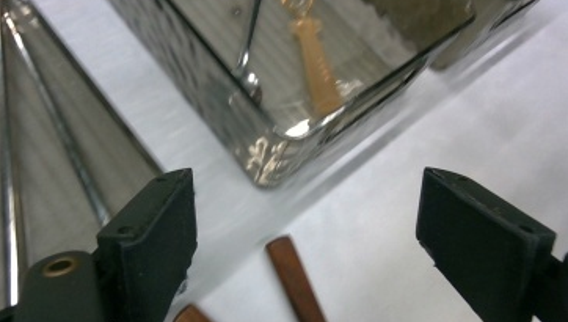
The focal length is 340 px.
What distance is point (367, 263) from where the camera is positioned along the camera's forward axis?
20.9cm

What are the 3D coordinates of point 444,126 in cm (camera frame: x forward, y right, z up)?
(26.3, 12.4, 2.7)

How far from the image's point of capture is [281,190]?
21.7 cm

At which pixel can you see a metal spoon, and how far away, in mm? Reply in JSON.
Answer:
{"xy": [251, 24], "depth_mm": 264}

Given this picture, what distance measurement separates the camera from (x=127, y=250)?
0.210ft

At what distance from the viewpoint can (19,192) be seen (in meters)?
0.18

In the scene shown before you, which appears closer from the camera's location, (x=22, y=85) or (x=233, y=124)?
(x=233, y=124)

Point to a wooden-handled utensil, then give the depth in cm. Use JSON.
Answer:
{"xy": [317, 63], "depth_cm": 25.6}

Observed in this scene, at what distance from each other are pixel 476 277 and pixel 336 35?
0.770ft

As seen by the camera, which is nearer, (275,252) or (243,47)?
(275,252)

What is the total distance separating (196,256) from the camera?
0.630ft

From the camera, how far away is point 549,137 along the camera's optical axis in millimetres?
280

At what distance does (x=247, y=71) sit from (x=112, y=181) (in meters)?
0.12

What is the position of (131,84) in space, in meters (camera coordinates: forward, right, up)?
(0.226, -0.102, 0.051)

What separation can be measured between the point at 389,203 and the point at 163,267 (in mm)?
181

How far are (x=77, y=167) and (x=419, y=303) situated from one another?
0.22 meters

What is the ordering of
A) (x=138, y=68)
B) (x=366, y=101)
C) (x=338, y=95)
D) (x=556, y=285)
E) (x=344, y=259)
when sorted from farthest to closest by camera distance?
1. (x=338, y=95)
2. (x=138, y=68)
3. (x=344, y=259)
4. (x=366, y=101)
5. (x=556, y=285)

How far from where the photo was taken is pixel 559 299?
62 millimetres

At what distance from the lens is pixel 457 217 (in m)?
0.08
